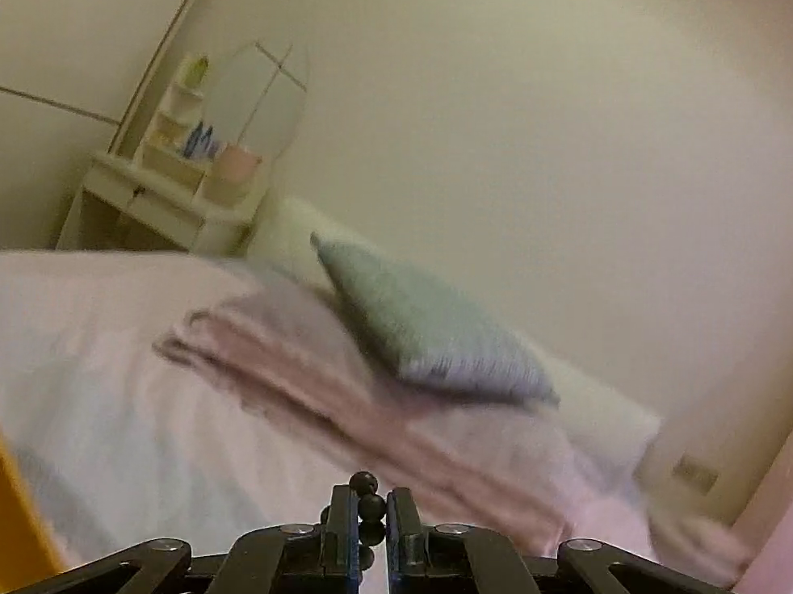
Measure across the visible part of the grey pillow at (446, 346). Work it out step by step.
True size ~ 45.1 cm
Endpoints: (326, 271), (531, 399)
Size in the image = sqrt((531 - 326)**2 + (399 - 271)**2) = 242 px
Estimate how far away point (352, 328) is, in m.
1.062
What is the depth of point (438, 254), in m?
2.048
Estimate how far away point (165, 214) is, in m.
1.909
